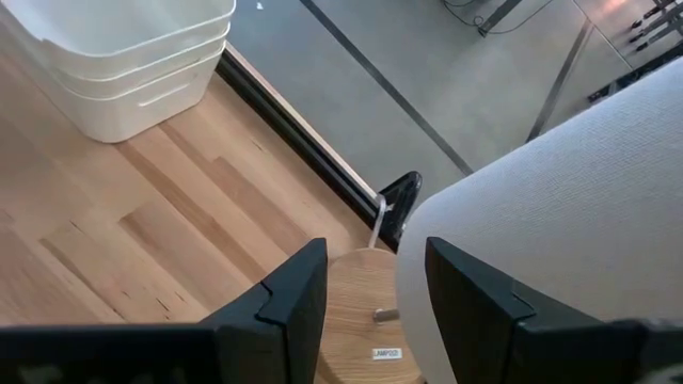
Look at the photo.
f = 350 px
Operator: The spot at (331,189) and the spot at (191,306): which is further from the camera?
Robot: The spot at (331,189) is farther.
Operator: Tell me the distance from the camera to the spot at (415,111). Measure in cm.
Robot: Roughly 205.2 cm from the viewpoint.
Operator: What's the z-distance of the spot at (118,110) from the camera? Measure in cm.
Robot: 27.6 cm from the camera.
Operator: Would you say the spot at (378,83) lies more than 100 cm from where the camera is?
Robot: yes
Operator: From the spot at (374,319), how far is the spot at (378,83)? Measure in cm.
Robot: approx 181.3 cm
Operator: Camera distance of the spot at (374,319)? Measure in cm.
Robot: That's 34.5 cm.
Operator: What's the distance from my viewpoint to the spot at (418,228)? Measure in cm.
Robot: Maybe 21.1 cm.
